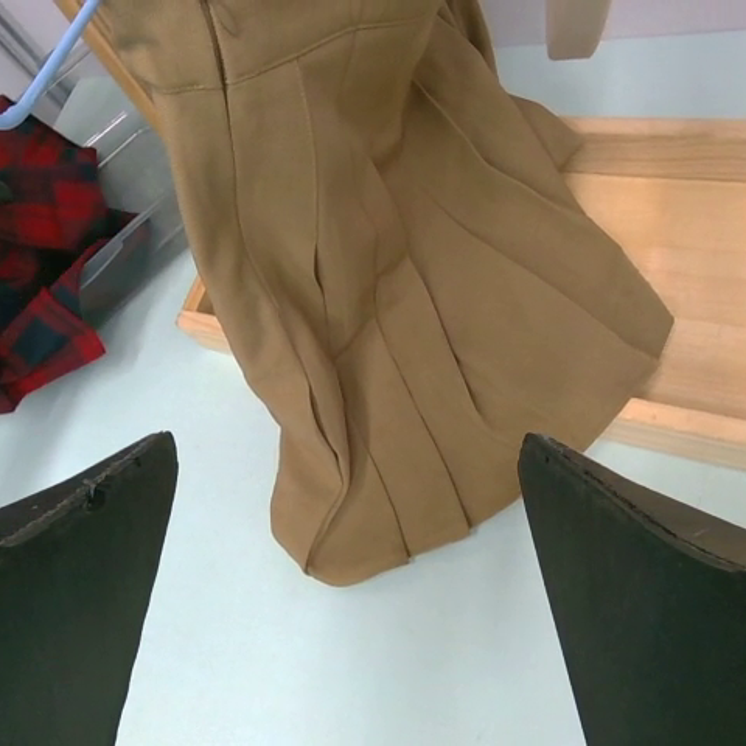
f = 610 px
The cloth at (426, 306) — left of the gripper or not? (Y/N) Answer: N.
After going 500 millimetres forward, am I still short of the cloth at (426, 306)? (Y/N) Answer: N.
